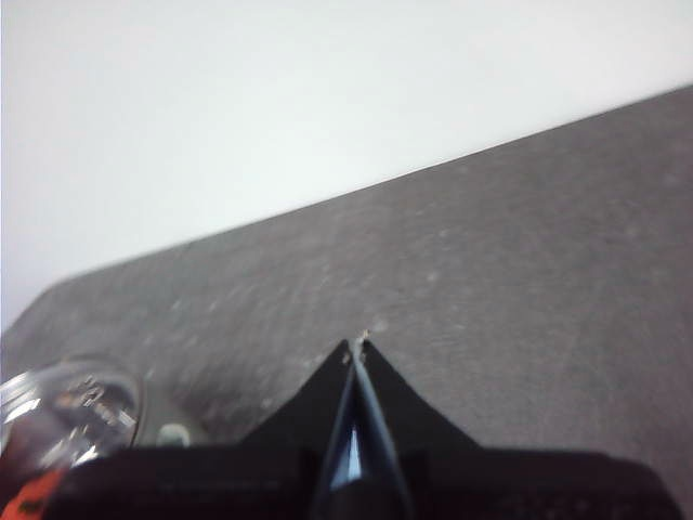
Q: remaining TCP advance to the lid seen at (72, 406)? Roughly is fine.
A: 25 centimeters
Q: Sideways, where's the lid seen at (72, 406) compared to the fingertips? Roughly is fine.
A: left by 25 centimeters
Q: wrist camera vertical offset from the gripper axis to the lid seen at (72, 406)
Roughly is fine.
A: down by 21 centimeters
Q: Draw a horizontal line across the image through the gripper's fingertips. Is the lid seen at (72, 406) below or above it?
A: below
